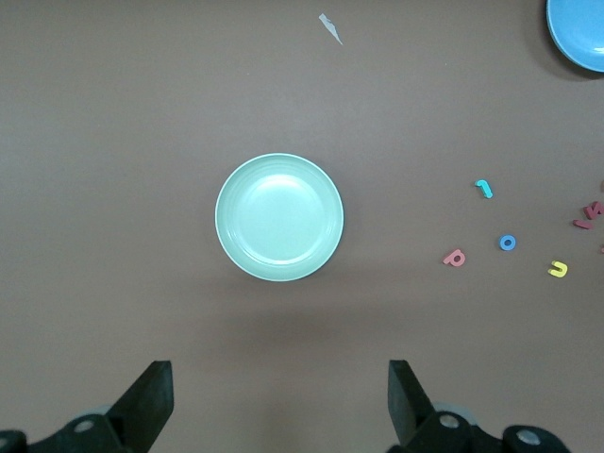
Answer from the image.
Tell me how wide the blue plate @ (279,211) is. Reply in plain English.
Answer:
Measured across, the blue plate @ (279,211) comes to 196 mm.
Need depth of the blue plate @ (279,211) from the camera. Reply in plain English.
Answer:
Looking through the camera, the blue plate @ (279,211) is about 582 mm away.
